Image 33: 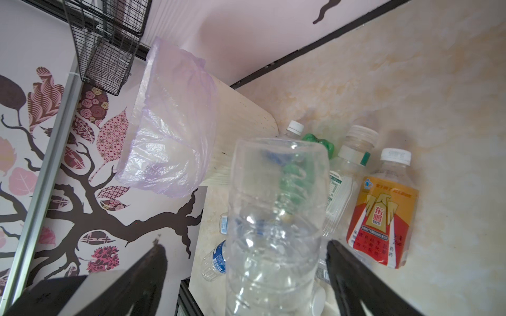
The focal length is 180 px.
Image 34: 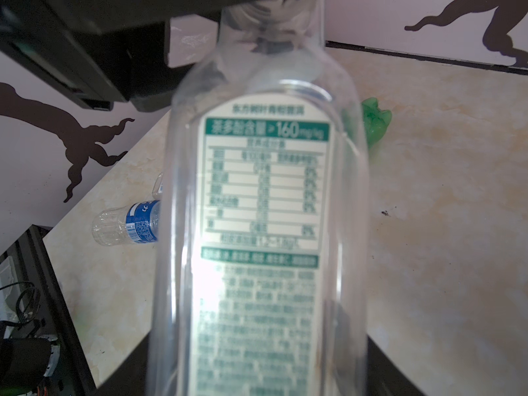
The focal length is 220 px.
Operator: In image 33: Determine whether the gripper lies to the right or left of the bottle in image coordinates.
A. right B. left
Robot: B. left
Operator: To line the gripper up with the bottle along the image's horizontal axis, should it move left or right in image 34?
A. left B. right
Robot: A. left
